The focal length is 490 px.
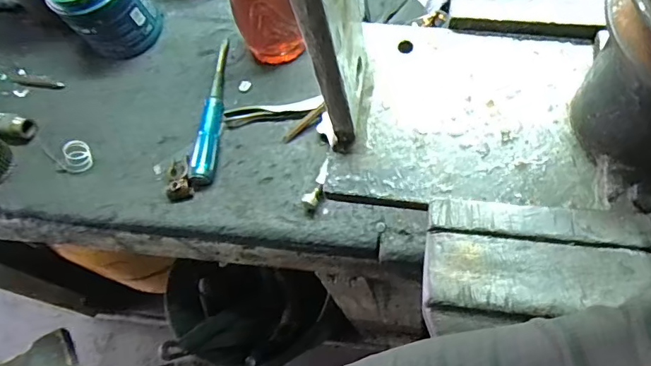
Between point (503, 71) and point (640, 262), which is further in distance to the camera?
point (503, 71)

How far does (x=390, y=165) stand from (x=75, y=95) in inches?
21.59

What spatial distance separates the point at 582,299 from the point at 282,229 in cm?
37.1

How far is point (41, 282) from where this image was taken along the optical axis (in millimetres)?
1187

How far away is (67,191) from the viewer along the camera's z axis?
23.76 inches

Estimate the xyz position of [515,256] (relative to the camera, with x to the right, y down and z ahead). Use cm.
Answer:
(8.6, 3.3, 21.0)

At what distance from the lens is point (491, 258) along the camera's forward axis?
213 millimetres

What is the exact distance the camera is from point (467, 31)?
270mm

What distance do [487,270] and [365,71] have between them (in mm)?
122

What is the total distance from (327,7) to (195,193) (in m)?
0.438

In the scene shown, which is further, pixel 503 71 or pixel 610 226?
pixel 503 71

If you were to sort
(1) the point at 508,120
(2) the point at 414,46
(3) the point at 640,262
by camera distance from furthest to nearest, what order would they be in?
(2) the point at 414,46
(1) the point at 508,120
(3) the point at 640,262

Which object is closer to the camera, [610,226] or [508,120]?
[610,226]

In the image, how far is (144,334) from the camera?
1.468 m

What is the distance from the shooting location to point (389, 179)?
24.8 cm

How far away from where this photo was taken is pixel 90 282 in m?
1.293

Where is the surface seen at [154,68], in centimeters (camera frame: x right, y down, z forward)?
(-21.0, -14.7, 66.9)

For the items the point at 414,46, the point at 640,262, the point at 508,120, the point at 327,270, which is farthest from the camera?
the point at 327,270

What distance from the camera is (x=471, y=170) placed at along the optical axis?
0.242 meters

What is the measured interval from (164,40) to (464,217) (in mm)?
578

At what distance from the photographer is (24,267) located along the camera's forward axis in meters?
1.119

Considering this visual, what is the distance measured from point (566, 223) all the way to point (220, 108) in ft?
1.543

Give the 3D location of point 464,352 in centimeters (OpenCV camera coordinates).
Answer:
(5.0, 6.0, 16.8)
